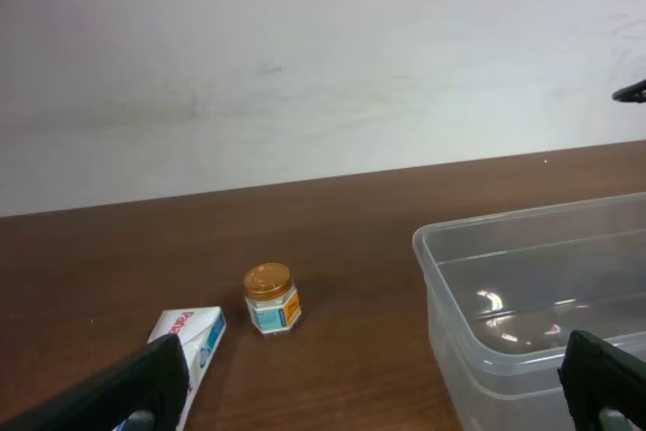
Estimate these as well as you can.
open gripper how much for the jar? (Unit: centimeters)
4.0
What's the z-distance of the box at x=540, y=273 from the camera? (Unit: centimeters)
32.2
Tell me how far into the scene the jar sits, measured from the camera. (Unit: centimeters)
31.7
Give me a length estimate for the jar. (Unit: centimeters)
6.0
